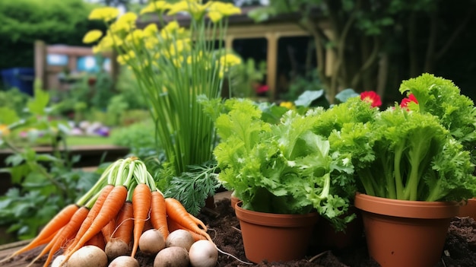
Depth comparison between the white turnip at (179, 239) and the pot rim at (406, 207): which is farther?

Looking at the white turnip at (179, 239) and the pot rim at (406, 207), the one further back is the white turnip.

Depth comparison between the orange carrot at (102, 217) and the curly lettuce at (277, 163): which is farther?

Looking at the orange carrot at (102, 217) and the curly lettuce at (277, 163), the one further back is the orange carrot.

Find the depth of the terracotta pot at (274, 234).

Looking through the camera, the terracotta pot at (274, 234) is about 100.6 centimeters away.

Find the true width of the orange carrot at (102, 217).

From the image, the width of the orange carrot at (102, 217) is estimated at 2.5 centimeters.

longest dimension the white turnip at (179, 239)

From one end to the other, the white turnip at (179, 239) is roughly 5.0 centimeters.

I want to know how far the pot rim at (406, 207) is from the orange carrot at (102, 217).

The estimated distance from the orange carrot at (102, 217) to the pot rim at (406, 207) is 54.7 centimeters.

